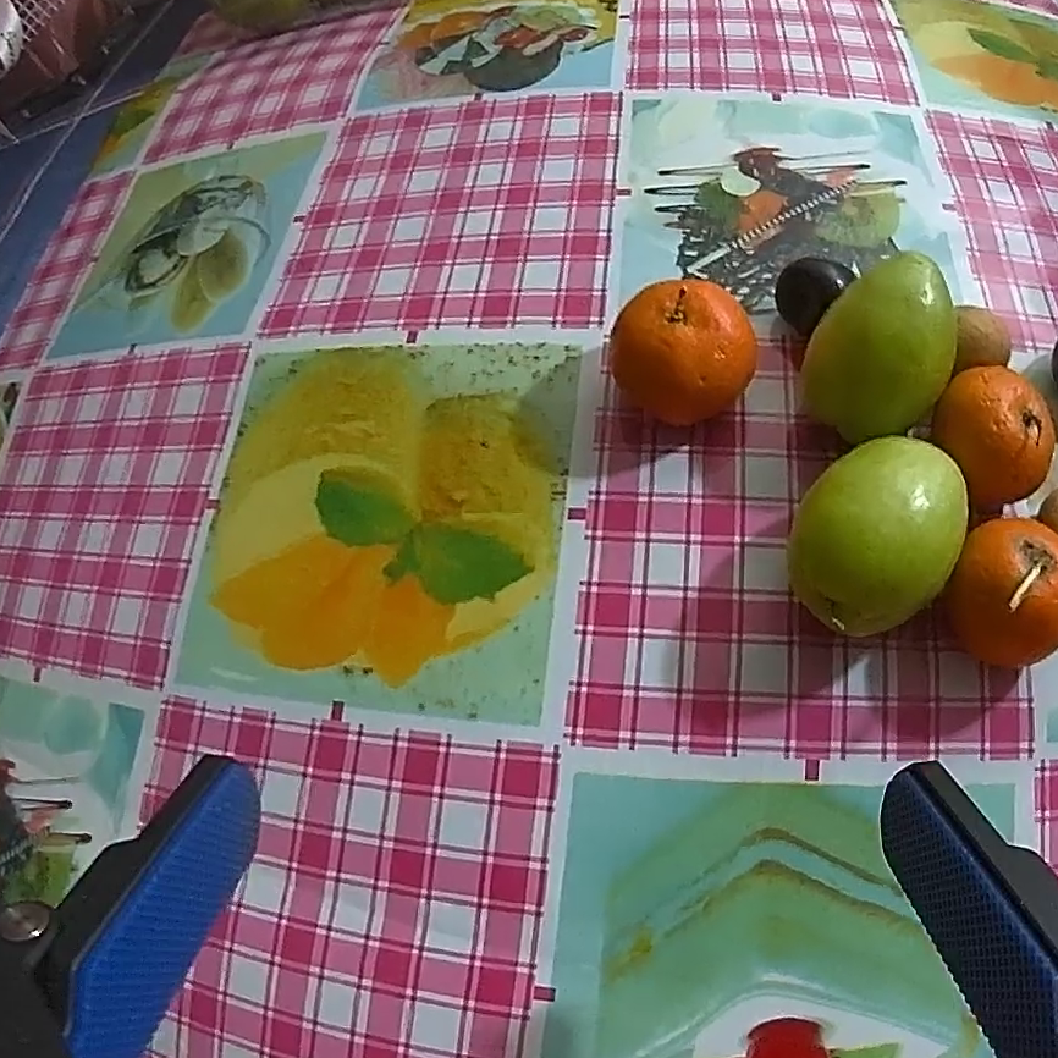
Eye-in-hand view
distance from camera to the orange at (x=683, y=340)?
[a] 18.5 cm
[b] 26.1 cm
a
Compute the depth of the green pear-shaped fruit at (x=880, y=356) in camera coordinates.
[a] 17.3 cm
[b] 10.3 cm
a
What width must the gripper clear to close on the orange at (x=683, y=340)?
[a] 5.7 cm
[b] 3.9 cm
b
